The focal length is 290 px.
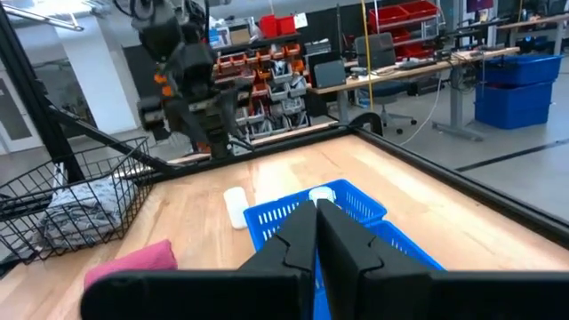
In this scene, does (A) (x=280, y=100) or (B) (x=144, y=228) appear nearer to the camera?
(B) (x=144, y=228)

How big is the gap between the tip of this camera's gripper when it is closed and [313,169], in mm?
520

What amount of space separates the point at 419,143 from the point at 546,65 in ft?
3.904

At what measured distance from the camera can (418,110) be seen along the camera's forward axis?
3.574m

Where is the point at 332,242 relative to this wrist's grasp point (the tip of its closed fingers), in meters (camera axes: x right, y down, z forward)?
(0.002, 0.004, -0.030)

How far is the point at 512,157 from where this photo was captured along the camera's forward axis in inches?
84.94

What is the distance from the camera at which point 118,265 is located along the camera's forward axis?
1.213ft

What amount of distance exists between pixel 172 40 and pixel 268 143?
420mm

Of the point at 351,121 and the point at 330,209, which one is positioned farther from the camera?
the point at 351,121

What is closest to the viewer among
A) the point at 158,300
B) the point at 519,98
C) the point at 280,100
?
the point at 158,300

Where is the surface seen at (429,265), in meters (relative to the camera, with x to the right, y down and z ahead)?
(0.124, 0.089, 0.245)

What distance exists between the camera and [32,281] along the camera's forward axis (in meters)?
0.436

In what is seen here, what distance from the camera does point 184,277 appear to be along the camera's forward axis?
0.035 m

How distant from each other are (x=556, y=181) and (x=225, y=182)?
2.138 meters

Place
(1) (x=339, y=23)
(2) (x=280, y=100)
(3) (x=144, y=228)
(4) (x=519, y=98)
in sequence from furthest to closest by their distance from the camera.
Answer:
(1) (x=339, y=23) > (4) (x=519, y=98) > (2) (x=280, y=100) > (3) (x=144, y=228)

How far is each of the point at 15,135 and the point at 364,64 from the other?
5.133 m

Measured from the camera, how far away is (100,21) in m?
4.309

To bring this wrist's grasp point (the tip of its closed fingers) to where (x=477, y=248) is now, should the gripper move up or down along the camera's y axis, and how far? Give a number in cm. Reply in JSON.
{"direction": "down", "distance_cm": 8.0}

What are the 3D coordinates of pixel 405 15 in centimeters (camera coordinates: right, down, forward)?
(157.7, -190.1, 373.6)

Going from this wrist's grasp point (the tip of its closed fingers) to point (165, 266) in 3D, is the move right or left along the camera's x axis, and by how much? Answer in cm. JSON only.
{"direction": "left", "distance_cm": 17.0}

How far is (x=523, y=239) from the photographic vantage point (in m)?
0.321

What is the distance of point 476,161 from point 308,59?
1.517 metres

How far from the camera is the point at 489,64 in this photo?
8.641 feet

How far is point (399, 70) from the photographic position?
7.947 ft

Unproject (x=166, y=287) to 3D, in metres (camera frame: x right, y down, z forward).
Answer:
(-0.015, 0.016, 0.035)

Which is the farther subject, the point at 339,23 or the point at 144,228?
the point at 339,23

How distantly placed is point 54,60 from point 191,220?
5.307 meters
